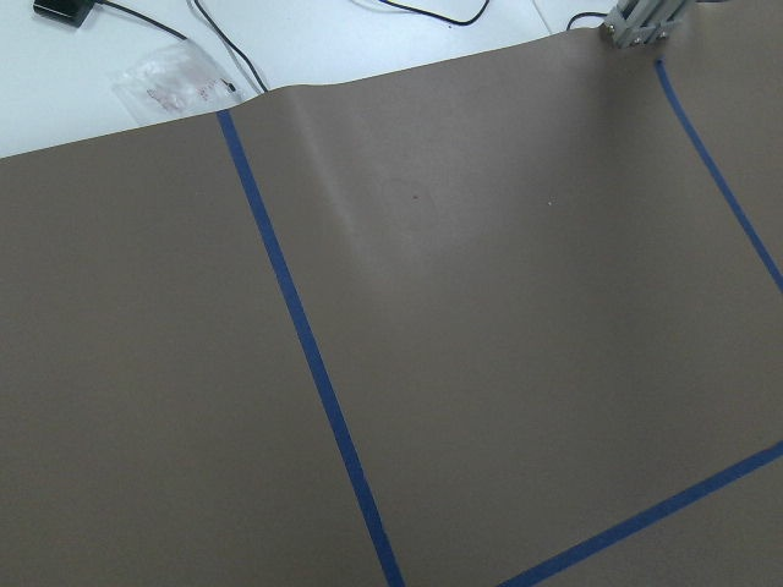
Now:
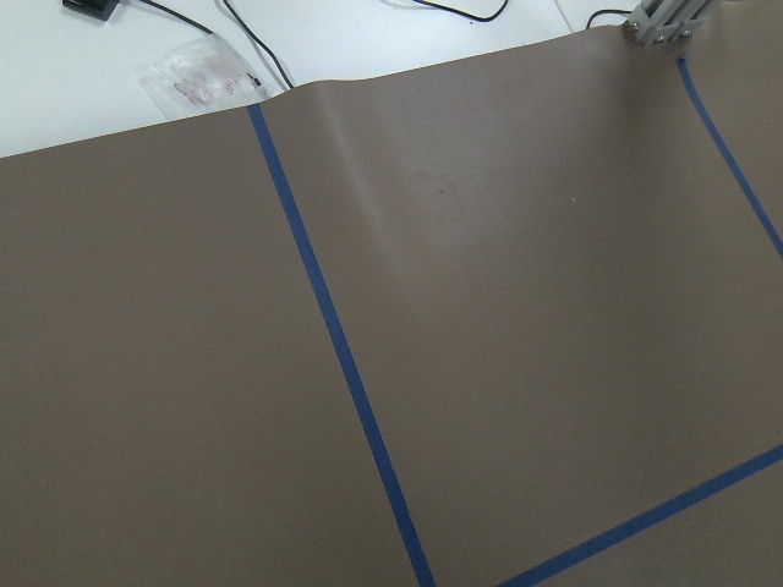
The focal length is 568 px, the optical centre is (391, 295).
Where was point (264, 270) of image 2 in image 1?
[234, 278]
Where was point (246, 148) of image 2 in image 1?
[216, 154]
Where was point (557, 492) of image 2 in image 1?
[534, 501]
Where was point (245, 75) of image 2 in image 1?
[219, 80]
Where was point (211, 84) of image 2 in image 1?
[184, 91]
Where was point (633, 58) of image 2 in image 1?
[610, 60]
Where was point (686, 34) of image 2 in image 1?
[663, 36]
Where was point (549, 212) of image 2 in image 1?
[526, 216]
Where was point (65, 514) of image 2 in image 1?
[25, 531]
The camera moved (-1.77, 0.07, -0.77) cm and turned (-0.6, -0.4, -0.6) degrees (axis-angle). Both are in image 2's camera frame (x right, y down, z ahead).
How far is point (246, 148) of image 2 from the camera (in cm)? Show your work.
Match in image 1: (216, 154)
Lens distortion: small
With the camera's turn undone = (216, 154) rotated by (0.6, 0.4, 0.6) degrees = (221, 146)
Parallax in x = 221 - 246 = -25 px
Pixels from centre = 221 - 391 = -170 px
Depth = (focal length * move right - pixels from centre * move ahead) / parallax = (568 * (-1.77) - (-170) * (-0.77)) / (-25) = (-1005.36 - 130.9) / (-25) = -1136.26 / (-25) = 45.5 cm
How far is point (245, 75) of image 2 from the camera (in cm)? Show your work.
Match in image 1: (219, 80)
Lens distortion: small
With the camera's turn undone = (219, 80) rotated by (0.6, 0.4, 0.6) degrees = (225, 72)
Parallax in x = 225 - 245 = -20 px
Pixels from centre = 225 - 391 = -166 px
Depth = (focal length * move right - pixels from centre * move ahead) / parallax = (568 * (-1.77) - (-166) * (-0.77)) / (-20) = (-1005.36 - 127.82) / (-20) = -1133.18 / (-20) = 56.7 cm
